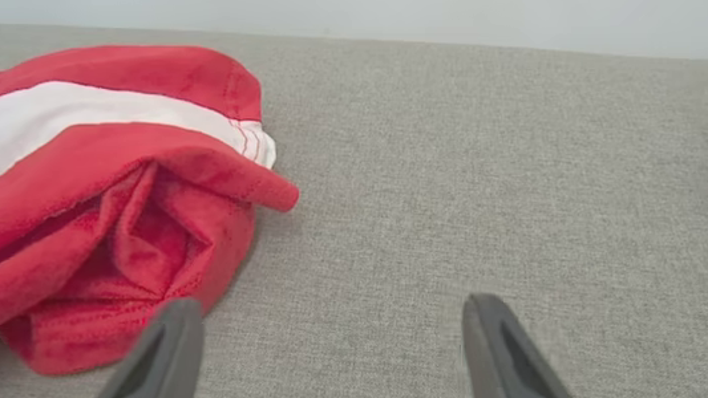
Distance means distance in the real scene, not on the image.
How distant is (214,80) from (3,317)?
5.49 inches

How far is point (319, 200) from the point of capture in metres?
0.29

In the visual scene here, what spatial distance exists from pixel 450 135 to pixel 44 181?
19.3cm

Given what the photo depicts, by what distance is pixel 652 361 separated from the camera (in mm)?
220

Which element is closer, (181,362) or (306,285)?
(181,362)

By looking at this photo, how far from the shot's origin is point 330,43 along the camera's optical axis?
0.46 m

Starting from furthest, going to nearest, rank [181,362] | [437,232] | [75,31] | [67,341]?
[75,31] > [437,232] > [67,341] > [181,362]

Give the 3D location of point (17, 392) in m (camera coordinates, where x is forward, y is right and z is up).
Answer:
(0.214, -0.114, -0.065)

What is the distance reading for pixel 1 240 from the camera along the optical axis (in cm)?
21.2

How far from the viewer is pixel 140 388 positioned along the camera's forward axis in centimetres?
8.6

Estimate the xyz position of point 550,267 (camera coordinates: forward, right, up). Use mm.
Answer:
(256, 78, -27)

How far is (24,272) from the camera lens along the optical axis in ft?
0.67

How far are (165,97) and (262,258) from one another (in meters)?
0.07

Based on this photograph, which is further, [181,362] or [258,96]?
[258,96]

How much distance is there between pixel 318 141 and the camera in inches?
13.02

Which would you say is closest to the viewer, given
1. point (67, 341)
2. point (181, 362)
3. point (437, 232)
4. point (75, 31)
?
point (181, 362)

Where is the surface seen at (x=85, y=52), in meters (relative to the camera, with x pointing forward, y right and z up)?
(0.301, -0.118, 0.064)

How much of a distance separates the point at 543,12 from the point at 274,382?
0.48 metres

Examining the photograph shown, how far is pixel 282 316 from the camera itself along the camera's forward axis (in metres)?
0.24

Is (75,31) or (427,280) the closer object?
(427,280)

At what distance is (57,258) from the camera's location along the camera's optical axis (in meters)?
0.21

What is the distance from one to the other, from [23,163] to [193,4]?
17.44 inches

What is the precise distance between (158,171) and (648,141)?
9.40 inches
